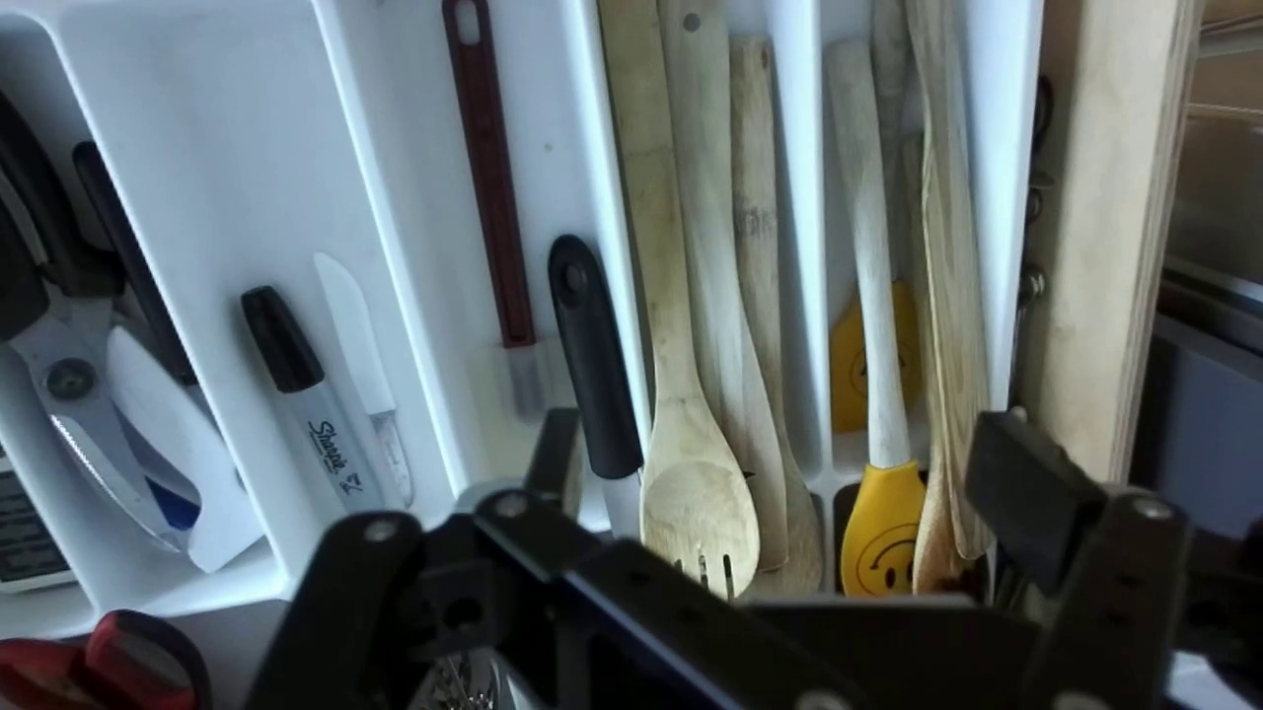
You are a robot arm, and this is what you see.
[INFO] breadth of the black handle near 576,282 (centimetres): 3
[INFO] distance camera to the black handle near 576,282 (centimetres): 36
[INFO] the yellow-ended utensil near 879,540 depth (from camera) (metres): 0.39
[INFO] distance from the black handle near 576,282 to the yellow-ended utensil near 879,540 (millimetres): 210
